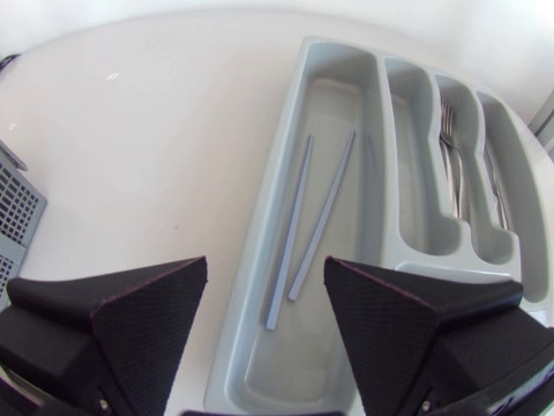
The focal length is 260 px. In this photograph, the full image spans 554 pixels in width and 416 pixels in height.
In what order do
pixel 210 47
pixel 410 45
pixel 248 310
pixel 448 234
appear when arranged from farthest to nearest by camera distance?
1. pixel 410 45
2. pixel 210 47
3. pixel 448 234
4. pixel 248 310

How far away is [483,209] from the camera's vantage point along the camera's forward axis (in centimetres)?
19.9

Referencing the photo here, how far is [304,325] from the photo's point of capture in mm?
170

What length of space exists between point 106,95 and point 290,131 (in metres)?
0.287

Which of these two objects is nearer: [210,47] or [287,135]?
[287,135]

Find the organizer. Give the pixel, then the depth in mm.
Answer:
(307,52), 240 mm

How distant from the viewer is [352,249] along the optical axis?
0.640ft

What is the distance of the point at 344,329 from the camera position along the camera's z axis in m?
0.092

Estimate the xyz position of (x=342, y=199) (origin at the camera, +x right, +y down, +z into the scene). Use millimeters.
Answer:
(55, -7, 218)

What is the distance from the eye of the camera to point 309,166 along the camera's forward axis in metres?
0.233

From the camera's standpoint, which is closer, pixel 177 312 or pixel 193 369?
pixel 177 312

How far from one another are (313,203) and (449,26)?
21.41 inches

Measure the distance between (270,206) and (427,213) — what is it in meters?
0.145

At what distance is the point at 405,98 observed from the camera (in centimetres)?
27.5

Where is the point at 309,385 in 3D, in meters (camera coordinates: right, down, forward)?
(0.023, 0.120, 0.148)

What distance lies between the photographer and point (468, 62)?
43.3cm

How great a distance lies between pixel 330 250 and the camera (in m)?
0.197

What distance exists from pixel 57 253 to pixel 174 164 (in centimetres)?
15.0
